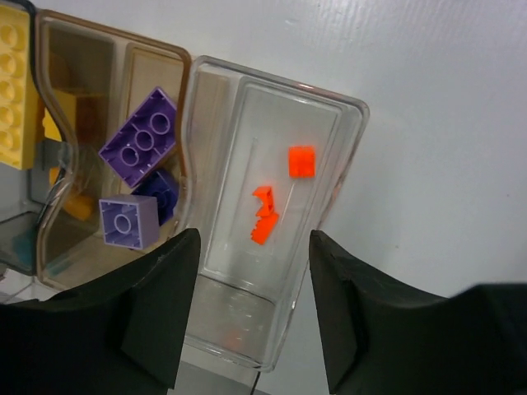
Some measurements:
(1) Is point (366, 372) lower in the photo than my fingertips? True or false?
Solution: true
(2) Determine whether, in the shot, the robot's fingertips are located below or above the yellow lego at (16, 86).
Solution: below
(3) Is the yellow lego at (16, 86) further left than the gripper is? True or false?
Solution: true
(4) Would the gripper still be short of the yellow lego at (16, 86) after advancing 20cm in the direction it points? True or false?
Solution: false
